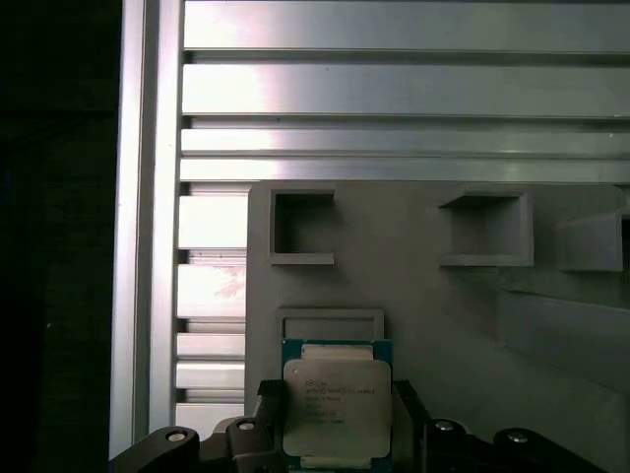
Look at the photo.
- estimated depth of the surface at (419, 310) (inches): 8.6
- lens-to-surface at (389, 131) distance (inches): 9.1
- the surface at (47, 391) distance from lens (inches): 40.7
